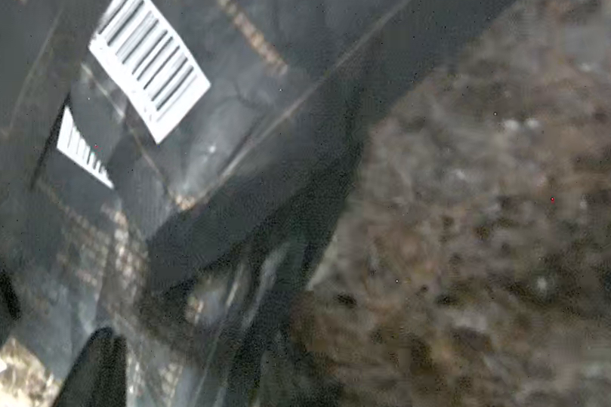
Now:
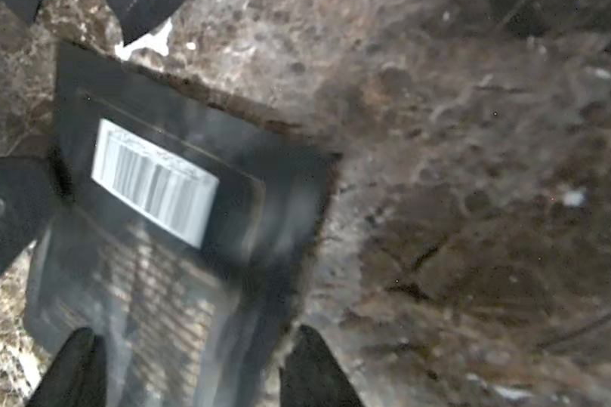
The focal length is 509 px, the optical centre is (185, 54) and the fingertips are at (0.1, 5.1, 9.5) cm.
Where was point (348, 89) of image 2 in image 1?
[410, 339]
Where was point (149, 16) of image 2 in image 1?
[186, 241]
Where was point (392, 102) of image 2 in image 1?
[467, 366]
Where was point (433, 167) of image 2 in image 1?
out of view
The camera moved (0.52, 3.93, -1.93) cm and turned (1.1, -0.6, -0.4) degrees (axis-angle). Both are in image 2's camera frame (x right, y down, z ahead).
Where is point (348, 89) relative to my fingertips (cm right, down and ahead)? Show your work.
Same point in image 1: (410, 339)
Lens distortion: small
Corrected for the turn = (410, 339) rotated by (-1.1, 0.6, 0.4) degrees = (417, 355)
Disparity in y = 355 - 89 = 266 px
Pixels from centre = 355 - 54 = 301 px
Depth = (focal length * move down - pixels from centre * move ahead) / disparity = (509 * 3.93 - 301 * (-1.93)) / 266 = (2000.37 - (-580.93)) / 266 = 2581.3 / 266 = 9.7 cm
Right of the camera = (x - centre x) * depth / focal length = (348 - 185) * 9.7 / 509 = 3.1 cm
Down from the camera = (y - centre y) * depth / focal length = (89 - 54) * 9.7 / 509 = 0.7 cm
From the fingertips = (right, down, depth) - fingertips = (3.1, 0.7, 9.7) - (0.1, 5.1, 9.5) = (3.0, -4.4, 0.2) cm
Would closing now pinch that exact spot? no
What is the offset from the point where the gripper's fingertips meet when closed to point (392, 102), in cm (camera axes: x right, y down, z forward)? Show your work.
Same point in image 1: (467, 366)
Lens distortion: small
Corrected for the turn = (467, 366) rotated by (-1.1, 0.6, 0.4) degrees = (475, 384)
Disparity in y = 384 - 102 = 282 px
Pixels from centre = 384 - 54 = 330 px
Depth = (focal length * move down - pixels from centre * move ahead) / disparity = (509 * 3.93 - 330 * (-1.93)) / 282 = (2000.37 - (-636.9)) / 282 = 2637.27 / 282 = 9.4 cm
Right of the camera = (x - centre x) * depth / focal length = (392 - 185) * 9.4 / 509 = 3.8 cm
Down from the camera = (y - centre y) * depth / focal length = (102 - 54) * 9.4 / 509 = 0.9 cm
From the fingertips = (right, down, depth) - fingertips = (3.8, 0.9, 9.4) - (0.1, 5.1, 9.5) = (3.7, -4.2, -0.1) cm
Would closing now pinch that exact spot? no
